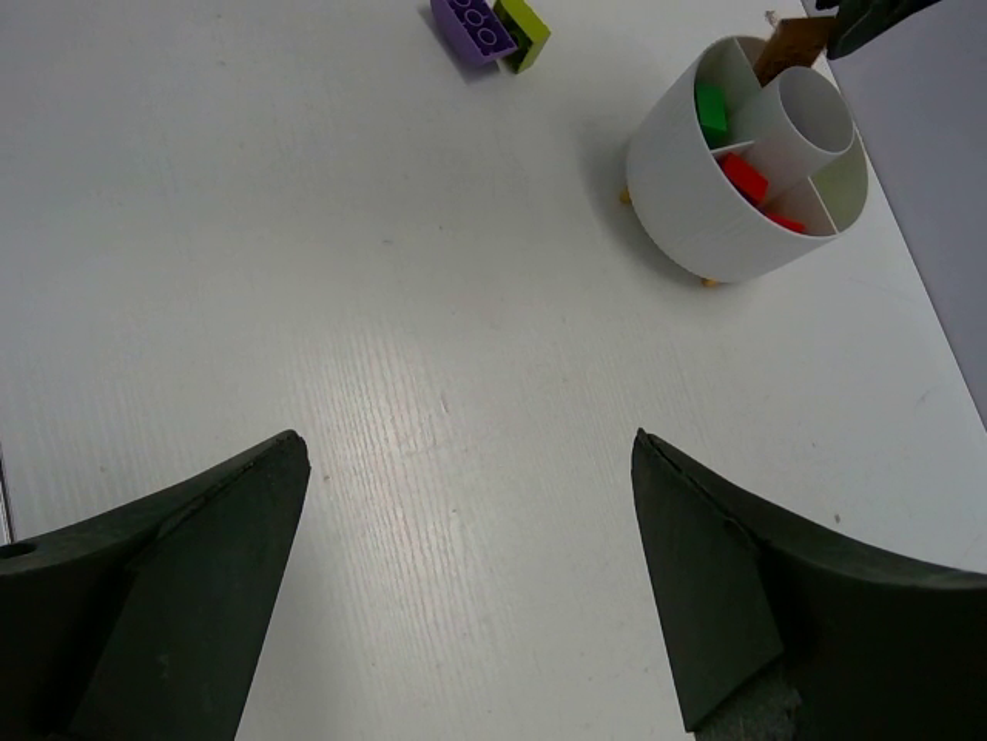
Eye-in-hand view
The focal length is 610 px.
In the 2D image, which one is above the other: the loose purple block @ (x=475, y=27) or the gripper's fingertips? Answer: The loose purple block @ (x=475, y=27).
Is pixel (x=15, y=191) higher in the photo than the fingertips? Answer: Yes.
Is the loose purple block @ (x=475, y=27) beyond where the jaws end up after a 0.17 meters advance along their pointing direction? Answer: Yes.
